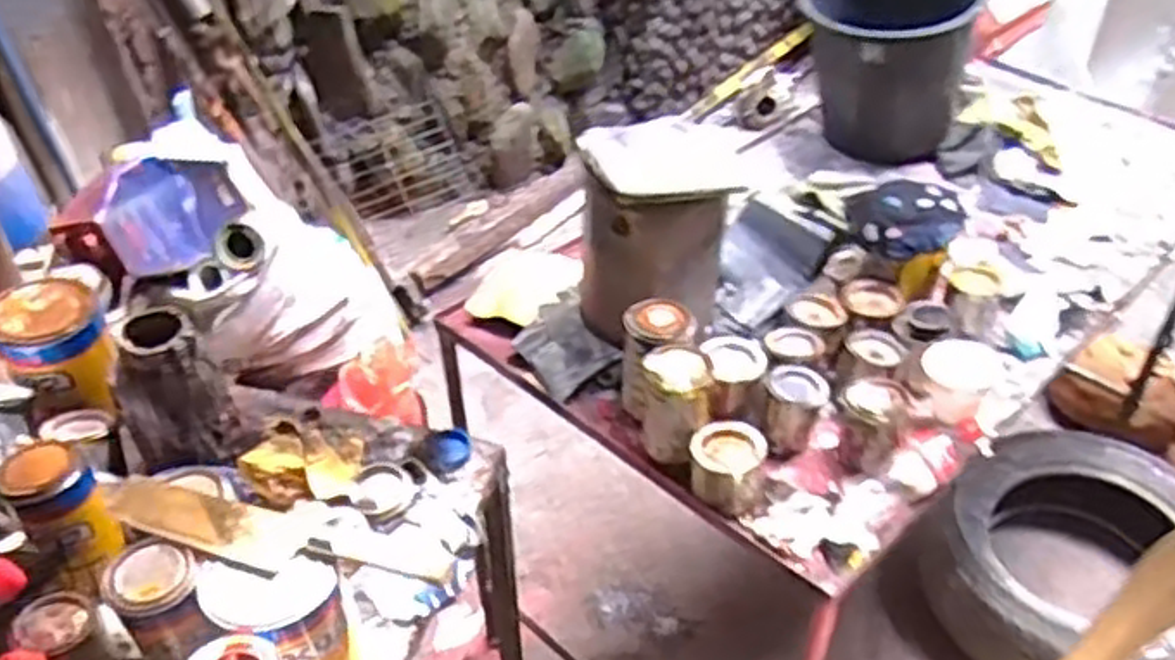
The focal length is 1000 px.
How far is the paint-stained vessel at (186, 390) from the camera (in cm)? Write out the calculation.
Edges: (148, 308), (202, 465)
Actual size ≈ 16.0 cm
Apparent size = √((202 − 148)² + (465 − 308)²) = 166 px
Distance = focal length × actual size ÷ apparent size = 1000 × 16.0 ÷ 166 = 96.4 cm
